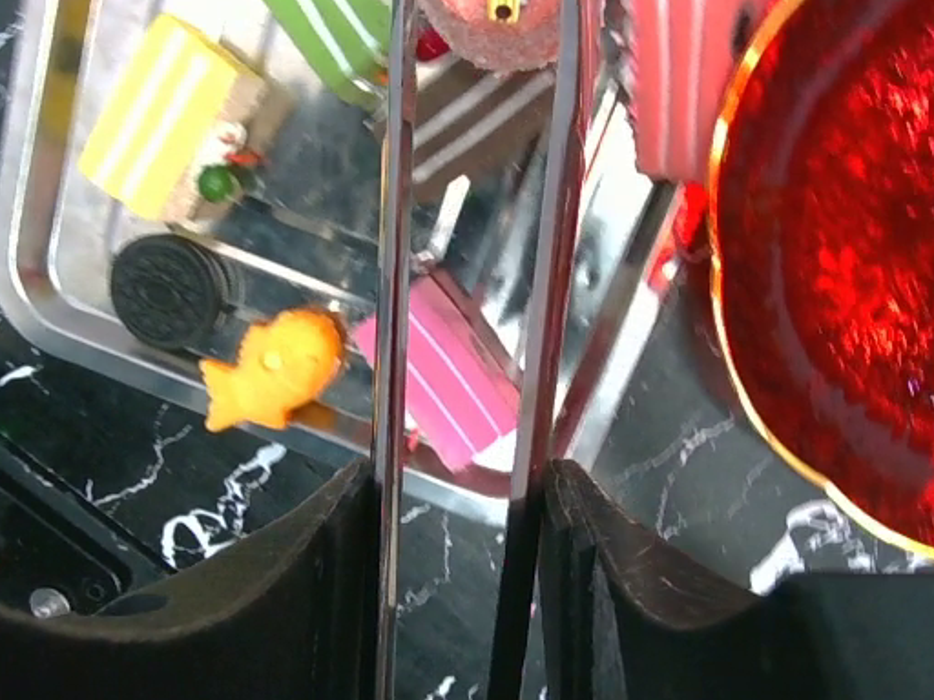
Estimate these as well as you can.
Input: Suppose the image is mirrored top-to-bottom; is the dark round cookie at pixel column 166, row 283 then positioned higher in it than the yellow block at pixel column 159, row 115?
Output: yes
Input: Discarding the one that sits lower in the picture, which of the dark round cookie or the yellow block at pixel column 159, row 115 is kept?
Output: the yellow block
